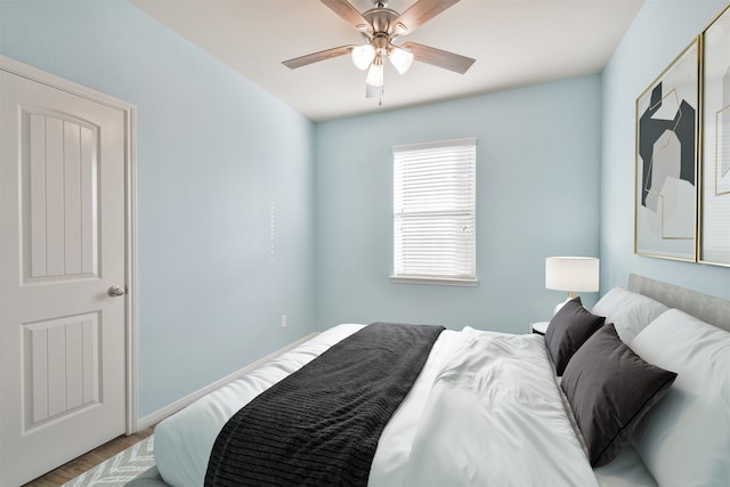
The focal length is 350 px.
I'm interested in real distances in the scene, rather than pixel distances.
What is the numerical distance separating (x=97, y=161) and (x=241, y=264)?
136 centimetres

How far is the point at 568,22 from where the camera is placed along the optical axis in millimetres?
2357

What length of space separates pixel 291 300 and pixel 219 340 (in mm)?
1035

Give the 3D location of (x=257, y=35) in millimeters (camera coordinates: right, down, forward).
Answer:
(-770, -1483, 2492)

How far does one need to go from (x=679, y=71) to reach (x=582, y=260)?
1.34m

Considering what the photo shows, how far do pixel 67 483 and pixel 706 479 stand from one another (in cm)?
256

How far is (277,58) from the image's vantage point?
2812mm

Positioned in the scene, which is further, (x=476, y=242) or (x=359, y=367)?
(x=476, y=242)

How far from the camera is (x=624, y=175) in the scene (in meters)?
2.48

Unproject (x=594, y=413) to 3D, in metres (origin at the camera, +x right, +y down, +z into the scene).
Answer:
(0.71, 0.52, 1.07)

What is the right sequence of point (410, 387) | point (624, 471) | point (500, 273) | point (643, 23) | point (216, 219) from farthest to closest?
point (500, 273)
point (216, 219)
point (643, 23)
point (410, 387)
point (624, 471)

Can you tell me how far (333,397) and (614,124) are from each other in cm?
290

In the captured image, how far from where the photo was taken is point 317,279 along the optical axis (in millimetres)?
4293

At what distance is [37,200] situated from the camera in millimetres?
1766

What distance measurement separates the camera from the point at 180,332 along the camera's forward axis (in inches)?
100

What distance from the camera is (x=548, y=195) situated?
3291mm

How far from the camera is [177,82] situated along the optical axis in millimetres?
2520

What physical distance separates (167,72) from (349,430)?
8.53ft

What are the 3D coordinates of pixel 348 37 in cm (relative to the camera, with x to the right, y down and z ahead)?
(-12, -146, 247)

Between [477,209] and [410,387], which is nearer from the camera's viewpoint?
[410,387]

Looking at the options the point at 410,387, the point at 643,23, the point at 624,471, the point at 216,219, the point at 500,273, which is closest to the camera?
the point at 624,471

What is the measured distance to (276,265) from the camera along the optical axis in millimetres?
3596
